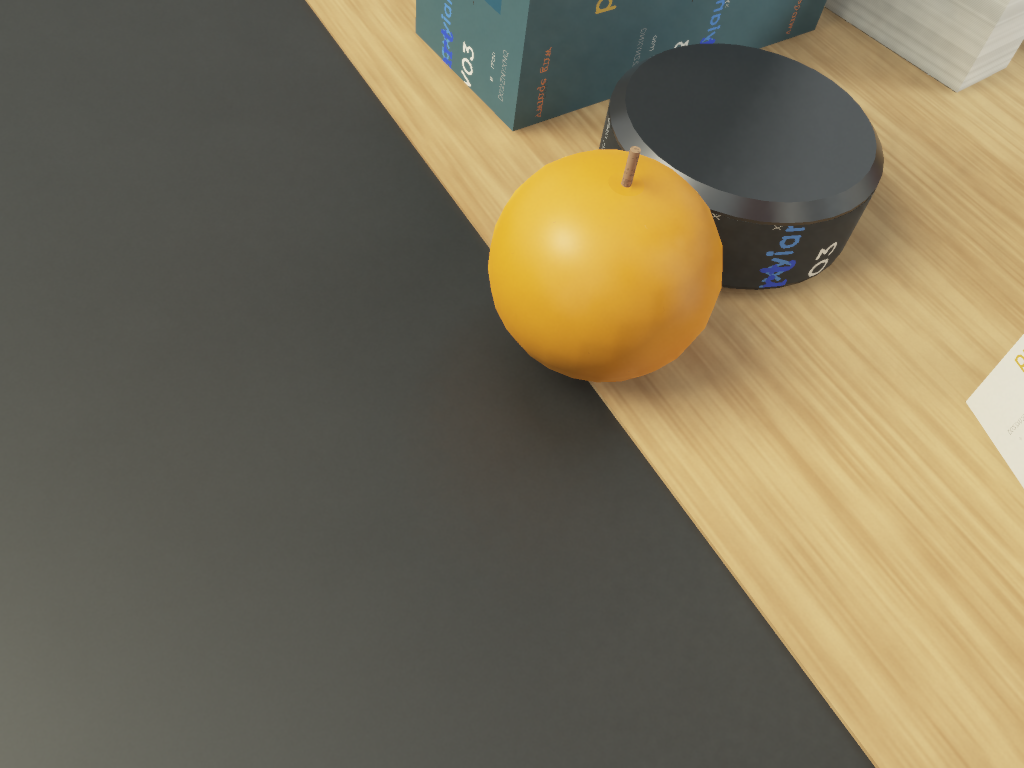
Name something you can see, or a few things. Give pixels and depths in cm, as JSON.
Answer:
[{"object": "can", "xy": [754, 153], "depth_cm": 26.3}]

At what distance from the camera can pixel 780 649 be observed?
209mm

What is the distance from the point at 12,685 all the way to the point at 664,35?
0.278 metres

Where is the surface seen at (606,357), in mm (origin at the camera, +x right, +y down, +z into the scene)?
(23, -6, 220)

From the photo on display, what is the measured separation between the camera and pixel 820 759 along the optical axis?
19.5 centimetres

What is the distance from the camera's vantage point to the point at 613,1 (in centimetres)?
29.5

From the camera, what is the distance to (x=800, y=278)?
275 mm

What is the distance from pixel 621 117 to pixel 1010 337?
0.137 metres

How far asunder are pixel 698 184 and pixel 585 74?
3.28 inches

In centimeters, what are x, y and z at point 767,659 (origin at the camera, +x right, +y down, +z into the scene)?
(5.9, 6.3, 20.8)

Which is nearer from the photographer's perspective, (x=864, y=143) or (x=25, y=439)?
(x=25, y=439)

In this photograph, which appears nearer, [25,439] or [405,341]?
[25,439]

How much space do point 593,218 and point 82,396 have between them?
137mm

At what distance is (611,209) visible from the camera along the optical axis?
21.1cm

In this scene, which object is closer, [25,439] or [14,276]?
[25,439]

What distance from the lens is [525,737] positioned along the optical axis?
19.1 centimetres

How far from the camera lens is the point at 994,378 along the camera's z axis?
0.811 ft

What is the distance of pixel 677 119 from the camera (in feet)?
0.881
